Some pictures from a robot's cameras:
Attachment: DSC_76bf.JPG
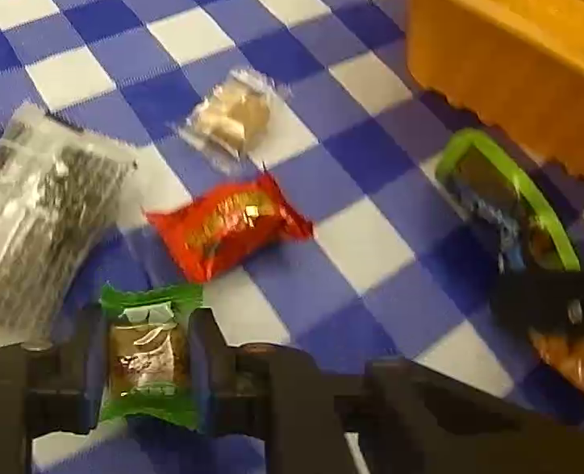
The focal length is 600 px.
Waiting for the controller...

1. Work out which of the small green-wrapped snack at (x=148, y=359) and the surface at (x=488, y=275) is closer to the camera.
The small green-wrapped snack at (x=148, y=359)
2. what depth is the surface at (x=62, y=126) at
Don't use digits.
Eighteen centimetres
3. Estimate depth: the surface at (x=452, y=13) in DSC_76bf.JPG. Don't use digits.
Twenty-one centimetres
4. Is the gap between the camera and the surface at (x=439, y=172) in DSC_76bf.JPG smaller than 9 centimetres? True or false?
False
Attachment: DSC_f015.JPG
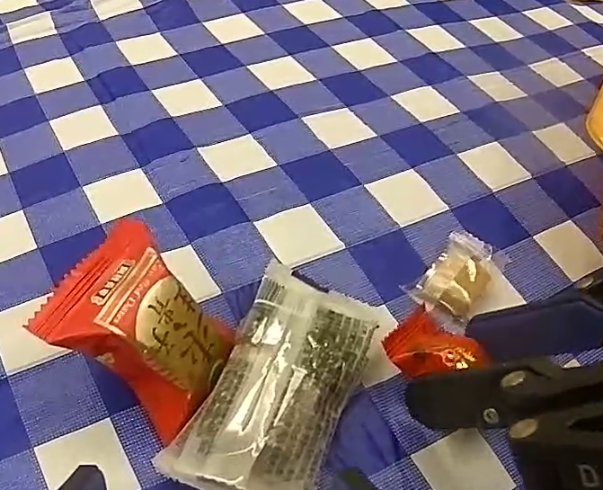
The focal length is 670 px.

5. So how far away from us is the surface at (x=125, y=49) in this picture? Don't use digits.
Thirty-six centimetres
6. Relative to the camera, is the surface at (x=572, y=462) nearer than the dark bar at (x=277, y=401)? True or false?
True
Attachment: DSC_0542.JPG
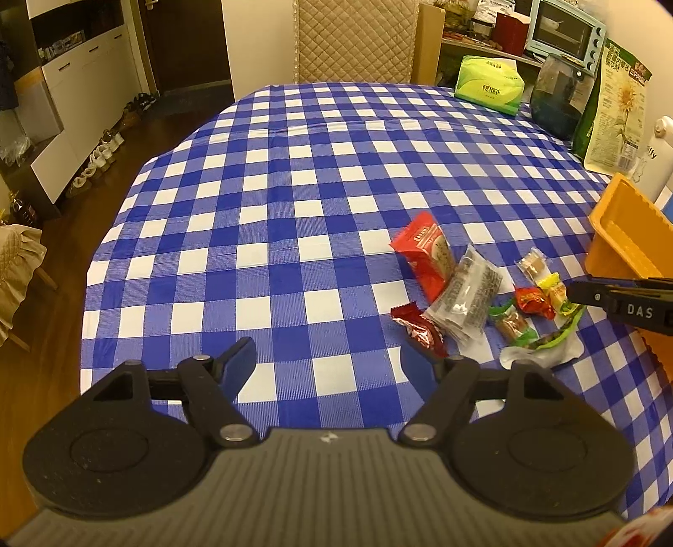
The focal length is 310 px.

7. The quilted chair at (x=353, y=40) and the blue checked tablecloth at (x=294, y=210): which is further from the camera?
The quilted chair
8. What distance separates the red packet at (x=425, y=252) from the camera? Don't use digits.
Twenty-three centimetres
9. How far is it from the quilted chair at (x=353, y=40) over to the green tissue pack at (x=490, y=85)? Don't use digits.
Sixty-five centimetres
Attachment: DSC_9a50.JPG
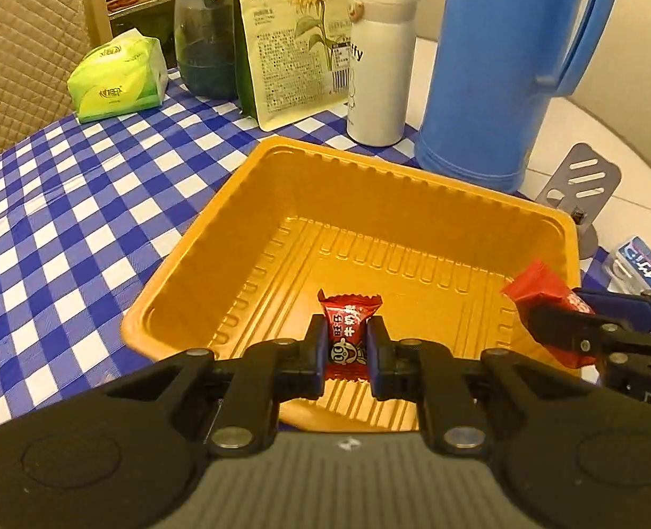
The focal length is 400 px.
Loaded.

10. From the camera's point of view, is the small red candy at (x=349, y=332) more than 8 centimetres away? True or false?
True
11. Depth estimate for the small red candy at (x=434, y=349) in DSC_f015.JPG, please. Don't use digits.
Twenty-one centimetres
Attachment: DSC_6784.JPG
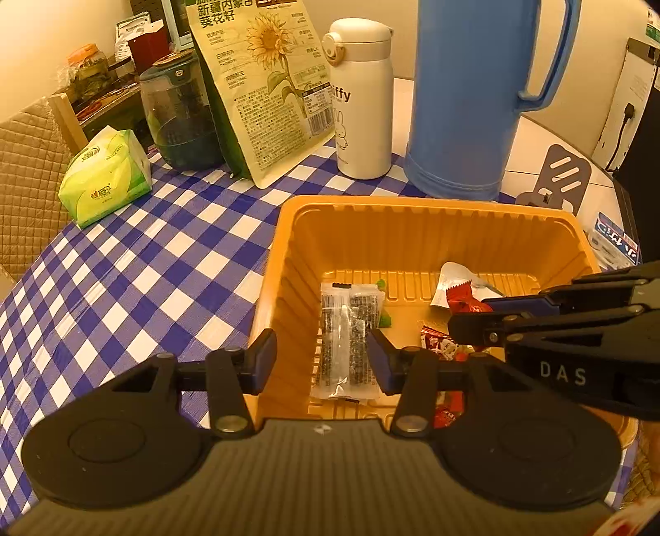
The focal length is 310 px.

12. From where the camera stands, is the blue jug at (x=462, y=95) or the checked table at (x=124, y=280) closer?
The blue jug
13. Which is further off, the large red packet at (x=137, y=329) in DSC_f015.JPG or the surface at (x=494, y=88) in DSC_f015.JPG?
The surface at (x=494, y=88) in DSC_f015.JPG
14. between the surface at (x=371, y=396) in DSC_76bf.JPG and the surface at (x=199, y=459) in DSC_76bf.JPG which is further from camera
The surface at (x=199, y=459) in DSC_76bf.JPG
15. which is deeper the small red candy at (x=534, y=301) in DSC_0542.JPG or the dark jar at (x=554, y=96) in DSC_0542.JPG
The dark jar
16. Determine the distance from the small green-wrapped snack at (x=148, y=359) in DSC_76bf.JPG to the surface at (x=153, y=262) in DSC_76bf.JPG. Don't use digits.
Five centimetres
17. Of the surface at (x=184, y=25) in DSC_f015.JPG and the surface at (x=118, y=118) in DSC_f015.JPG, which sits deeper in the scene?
The surface at (x=184, y=25) in DSC_f015.JPG
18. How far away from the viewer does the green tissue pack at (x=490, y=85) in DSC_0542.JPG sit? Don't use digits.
Forty-seven centimetres
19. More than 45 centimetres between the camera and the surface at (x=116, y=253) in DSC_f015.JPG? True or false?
False
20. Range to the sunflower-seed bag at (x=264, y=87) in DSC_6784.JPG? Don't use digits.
Thirty-two centimetres
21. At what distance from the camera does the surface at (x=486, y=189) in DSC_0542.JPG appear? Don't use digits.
Thirty-four centimetres
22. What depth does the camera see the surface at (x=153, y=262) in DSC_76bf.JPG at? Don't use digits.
Nineteen centimetres
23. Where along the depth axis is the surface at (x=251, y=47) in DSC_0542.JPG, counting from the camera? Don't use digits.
One hundred seven centimetres
